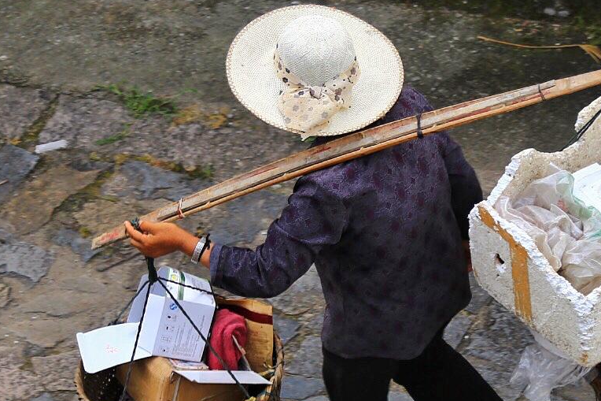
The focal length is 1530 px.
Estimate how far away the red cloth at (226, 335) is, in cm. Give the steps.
Edges: (226, 307), (226, 370)
Real span ≈ 16.7 cm
Apparent span = 370 − 307 = 63 px
Depth = focal length × real span ÷ apparent span = 1530 × 16.7 ÷ 63 = 405.6 cm
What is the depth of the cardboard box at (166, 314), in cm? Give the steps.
Edges: (184, 272), (161, 356)
Real span ≈ 22.5 cm
Apparent span = √((184 − 161)² + (356 − 272)²) = 87 px
Depth = focal length × real span ÷ apparent span = 1530 × 22.5 ÷ 87 = 395.7 cm
